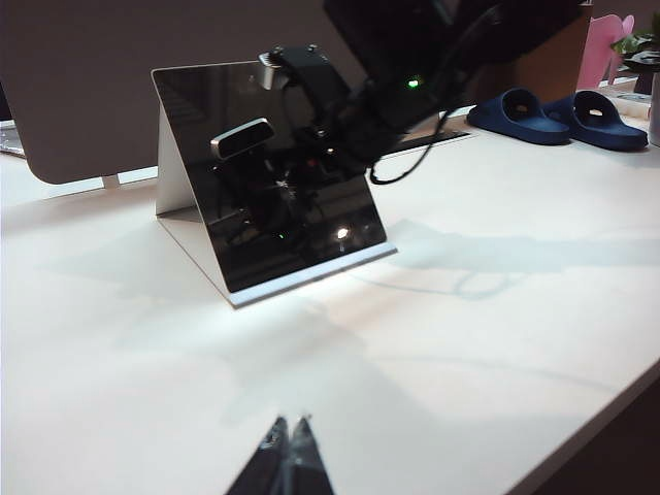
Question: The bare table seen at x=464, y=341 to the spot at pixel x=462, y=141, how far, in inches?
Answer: 24.9 inches

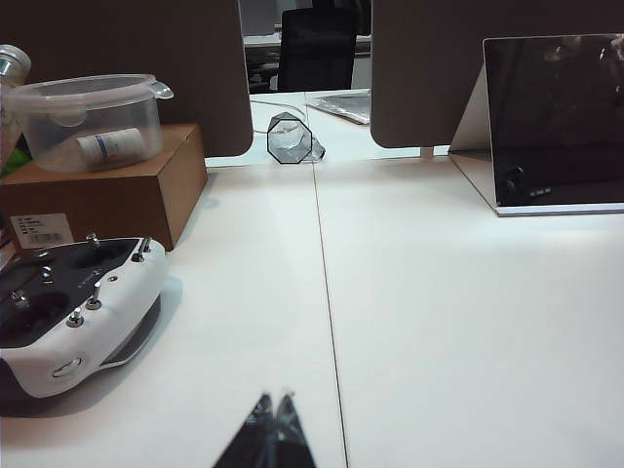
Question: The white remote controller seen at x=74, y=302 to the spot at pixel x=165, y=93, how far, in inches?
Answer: 11.1 inches

